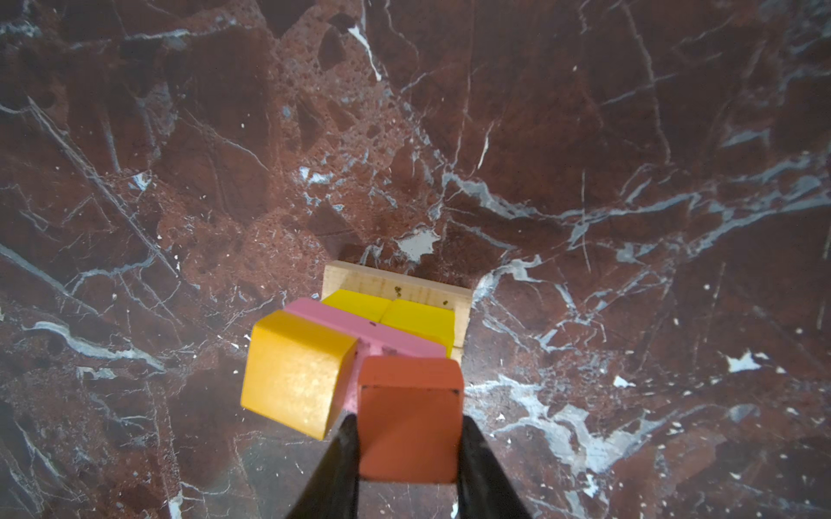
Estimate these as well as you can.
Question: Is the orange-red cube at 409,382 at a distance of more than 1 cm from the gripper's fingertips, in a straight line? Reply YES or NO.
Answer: YES.

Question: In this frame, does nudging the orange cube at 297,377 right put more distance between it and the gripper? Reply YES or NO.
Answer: NO.

